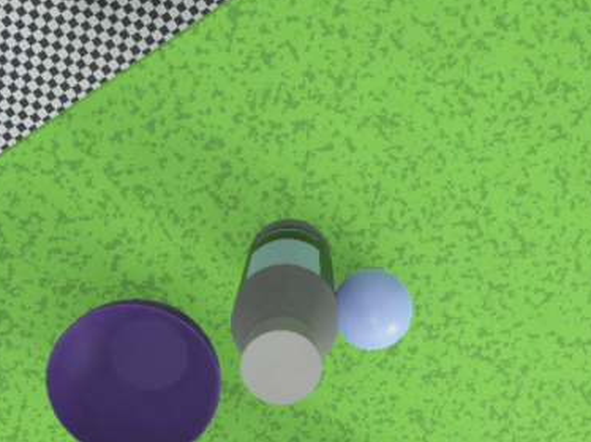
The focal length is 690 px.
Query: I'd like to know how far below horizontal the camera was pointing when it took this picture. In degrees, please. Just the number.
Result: 75
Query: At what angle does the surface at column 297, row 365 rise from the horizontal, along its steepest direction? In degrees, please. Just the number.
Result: 0
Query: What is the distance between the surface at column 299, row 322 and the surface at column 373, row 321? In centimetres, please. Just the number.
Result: 9.2
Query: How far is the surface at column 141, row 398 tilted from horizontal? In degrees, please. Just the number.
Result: 38
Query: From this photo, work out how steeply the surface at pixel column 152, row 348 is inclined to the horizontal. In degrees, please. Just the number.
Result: 0
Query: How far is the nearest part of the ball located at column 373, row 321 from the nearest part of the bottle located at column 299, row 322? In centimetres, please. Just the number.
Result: 0.5
